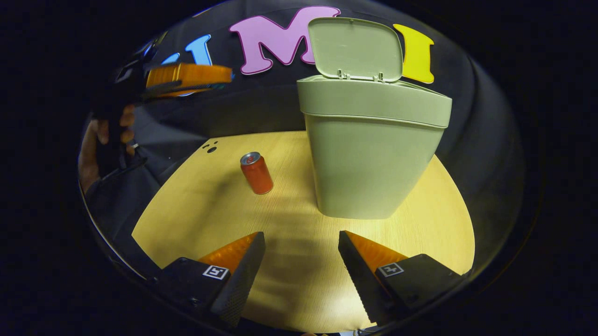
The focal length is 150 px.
[request] Could you tell me the width of the orange pop can? I need it in cm.
[reply] 6.0
[request] From this vantage point, how far off is the orange pop can? I need it in cm.
[reply] 34.7
[request] From the orange pop can at (256, 172), how far is the desk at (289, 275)? I need it in cm.
[reply] 26.5
[request] Tell me the distance from the viewpoint to the desk. I need it in cm.
[reply] 21.8
